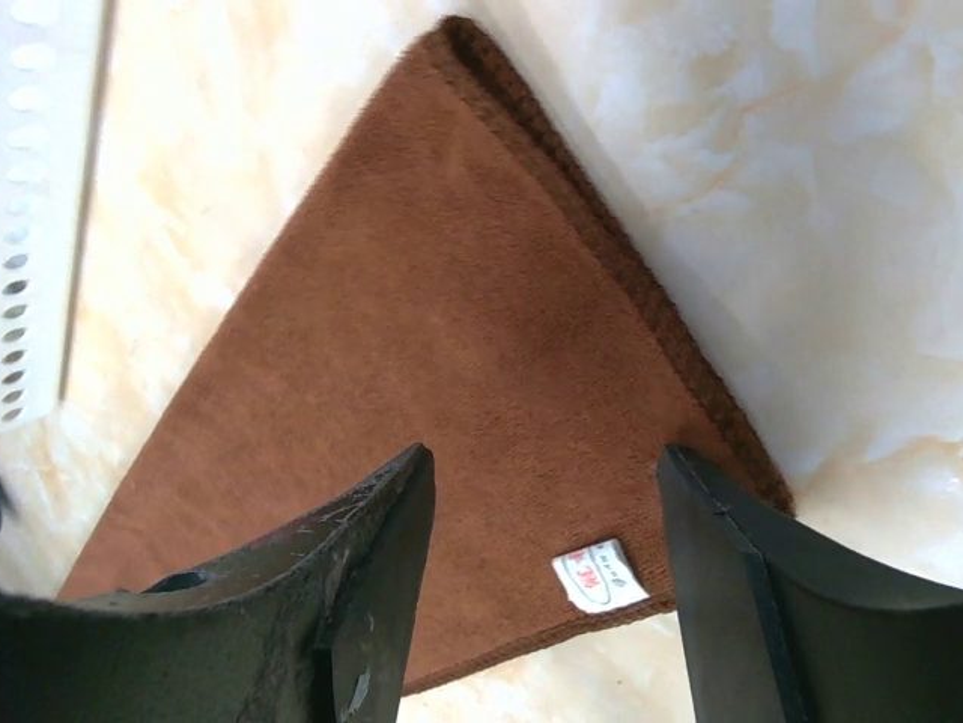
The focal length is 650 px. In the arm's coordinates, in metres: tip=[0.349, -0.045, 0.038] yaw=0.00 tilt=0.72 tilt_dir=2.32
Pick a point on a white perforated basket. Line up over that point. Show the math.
White perforated basket: at (15, 48)
Where the gripper would land: (588, 426)
Error right in the image ≈ -0.177 m
Error up in the image ≈ 0.090 m
Image right, in the arm's axes = (cos(yaw), sin(yaw)) = (cos(0.00), sin(0.00)) = (1.000, 0.000)
Image up, in the arm's axes = (-sin(yaw), cos(yaw)) = (0.000, 1.000)
Move = error right × image right + error up × image up = -0.177 × (1.000, 0.000) + 0.090 × (0.000, 1.000) = (-0.177, 0.090) m
Target = tip + move = (0.349, -0.045) + (-0.177, 0.090) = (0.172, 0.045) m
Distance to move = √((-0.177)² + 0.090²) = 0.199 m
Lined up before the move (within 0.02 m)? 0.199 ≥ 0.02, so no
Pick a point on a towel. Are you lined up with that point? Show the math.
Towel: at (453, 320)
Where the gripper would land: (588, 426)
Error right in the image ≈ -0.041 m
Error up in the image ≈ 0.022 m
Image right, in the arm's axes = (cos(yaw), sin(yaw)) = (cos(0.00), sin(0.00)) = (1.000, 0.000)
Image up, in the arm's axes = (-sin(yaw), cos(yaw)) = (0.000, 1.000)
Move = error right × image right + error up × image up = -0.041 × (1.000, 0.000) + 0.022 × (0.000, 1.000) = (-0.041, 0.022) m
Target = tip + move = (0.349, -0.045) + (-0.041, 0.022) = (0.308, -0.023) m
Distance to move = √((-0.041)² + 0.022²) = 0.047 m
Lined up (within 0.02 m)? 0.047 ≥ 0.02, so no
